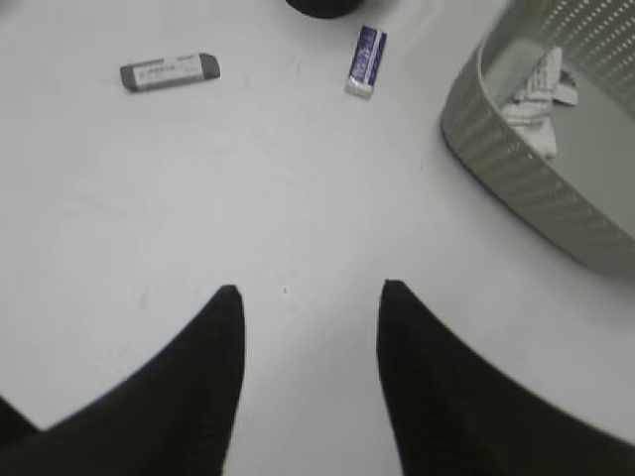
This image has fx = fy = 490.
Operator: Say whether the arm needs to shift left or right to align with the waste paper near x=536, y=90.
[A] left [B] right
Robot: B
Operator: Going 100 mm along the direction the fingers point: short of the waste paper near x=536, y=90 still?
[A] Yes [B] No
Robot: A
